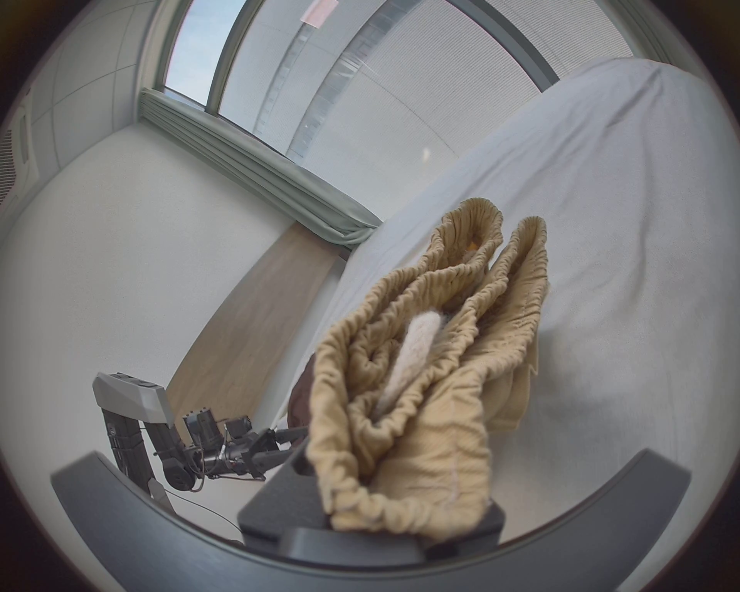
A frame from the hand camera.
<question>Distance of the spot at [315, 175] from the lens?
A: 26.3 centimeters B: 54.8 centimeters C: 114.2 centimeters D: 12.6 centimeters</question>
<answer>C: 114.2 centimeters</answer>
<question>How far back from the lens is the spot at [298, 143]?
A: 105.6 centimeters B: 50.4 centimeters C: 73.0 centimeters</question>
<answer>A: 105.6 centimeters</answer>
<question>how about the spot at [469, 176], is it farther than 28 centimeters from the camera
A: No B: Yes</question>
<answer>B: Yes</answer>
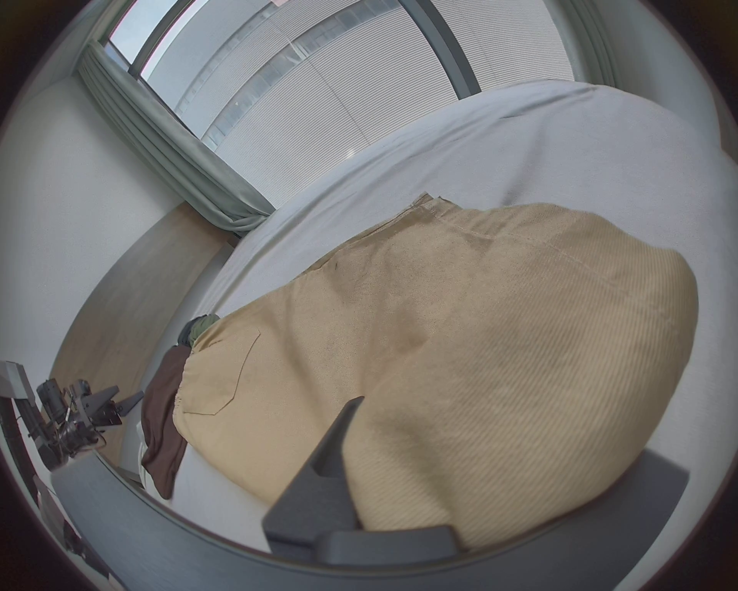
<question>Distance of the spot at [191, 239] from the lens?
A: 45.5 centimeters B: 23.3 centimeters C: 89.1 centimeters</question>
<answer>C: 89.1 centimeters</answer>
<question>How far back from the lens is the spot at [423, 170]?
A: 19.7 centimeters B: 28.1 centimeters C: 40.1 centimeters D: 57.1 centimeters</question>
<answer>B: 28.1 centimeters</answer>
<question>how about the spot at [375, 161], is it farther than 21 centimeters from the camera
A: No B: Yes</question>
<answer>B: Yes</answer>
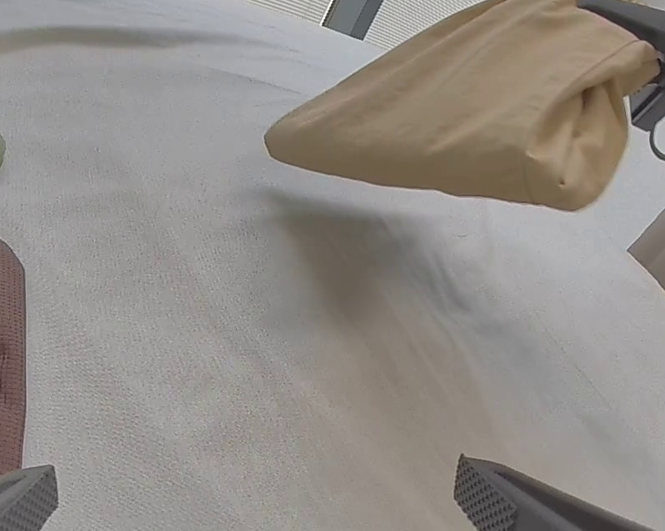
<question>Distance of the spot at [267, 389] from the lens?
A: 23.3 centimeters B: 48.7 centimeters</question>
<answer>A: 23.3 centimeters</answer>
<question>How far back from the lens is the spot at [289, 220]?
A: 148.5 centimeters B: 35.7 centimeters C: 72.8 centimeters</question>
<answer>B: 35.7 centimeters</answer>
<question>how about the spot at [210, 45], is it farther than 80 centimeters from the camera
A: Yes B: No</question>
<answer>B: No</answer>
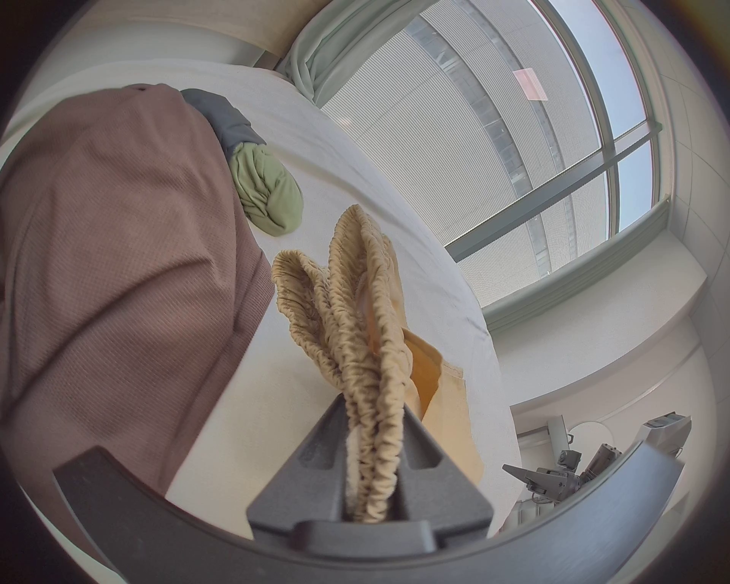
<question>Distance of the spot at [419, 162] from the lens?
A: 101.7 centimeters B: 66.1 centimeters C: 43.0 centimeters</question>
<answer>A: 101.7 centimeters</answer>
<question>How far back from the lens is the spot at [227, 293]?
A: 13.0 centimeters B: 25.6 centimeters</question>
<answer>A: 13.0 centimeters</answer>
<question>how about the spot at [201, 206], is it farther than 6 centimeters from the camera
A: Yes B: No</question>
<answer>A: Yes</answer>
